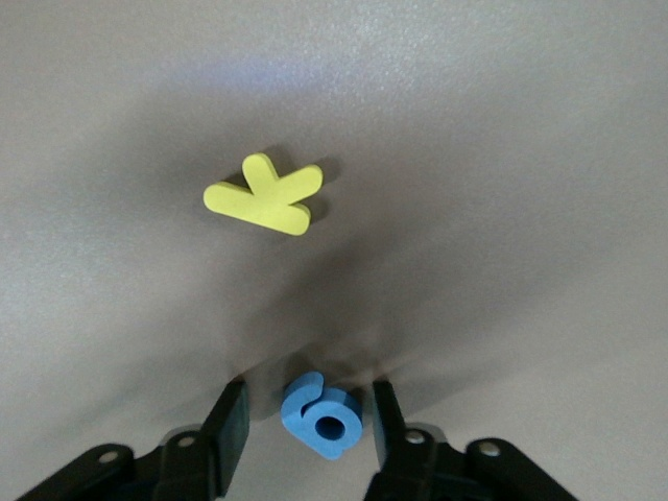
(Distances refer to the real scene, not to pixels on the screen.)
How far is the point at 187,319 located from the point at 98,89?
3.09 inches

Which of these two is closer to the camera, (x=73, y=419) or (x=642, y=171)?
(x=642, y=171)

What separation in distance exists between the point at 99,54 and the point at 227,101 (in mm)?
39

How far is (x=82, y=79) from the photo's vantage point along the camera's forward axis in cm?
11.9

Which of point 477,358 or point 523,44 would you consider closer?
point 523,44

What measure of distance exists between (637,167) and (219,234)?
0.134 meters

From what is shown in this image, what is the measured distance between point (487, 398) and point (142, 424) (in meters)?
0.134

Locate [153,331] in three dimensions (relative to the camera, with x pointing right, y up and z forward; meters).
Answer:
(-0.065, -0.028, 0.144)

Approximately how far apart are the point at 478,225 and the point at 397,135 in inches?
1.56

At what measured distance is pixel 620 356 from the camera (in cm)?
14.5

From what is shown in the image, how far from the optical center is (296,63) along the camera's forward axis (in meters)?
0.117

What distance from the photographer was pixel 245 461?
0.162 meters

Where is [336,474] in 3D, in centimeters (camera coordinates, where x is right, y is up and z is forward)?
(0.0, -9.1, 16.4)

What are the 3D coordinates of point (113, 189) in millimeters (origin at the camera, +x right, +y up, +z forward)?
(-72, 20, 129)

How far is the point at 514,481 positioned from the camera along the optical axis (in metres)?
0.093

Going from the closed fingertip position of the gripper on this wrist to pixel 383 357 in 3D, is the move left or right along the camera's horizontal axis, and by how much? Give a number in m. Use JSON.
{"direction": "right", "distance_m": 0.028}

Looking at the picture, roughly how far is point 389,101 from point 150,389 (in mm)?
134

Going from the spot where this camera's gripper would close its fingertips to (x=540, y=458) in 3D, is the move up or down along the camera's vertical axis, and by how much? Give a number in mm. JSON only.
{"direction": "down", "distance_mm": 23}

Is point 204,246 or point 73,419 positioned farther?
point 73,419

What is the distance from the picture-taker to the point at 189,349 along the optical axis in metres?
0.146

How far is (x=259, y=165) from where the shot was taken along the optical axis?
0.119m

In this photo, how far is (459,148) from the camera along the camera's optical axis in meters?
0.124

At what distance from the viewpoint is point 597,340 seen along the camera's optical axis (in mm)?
143

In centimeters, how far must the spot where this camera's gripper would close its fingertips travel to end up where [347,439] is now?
2.3

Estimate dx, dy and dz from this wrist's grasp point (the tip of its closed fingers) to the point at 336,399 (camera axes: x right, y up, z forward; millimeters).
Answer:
(11, 6, -17)
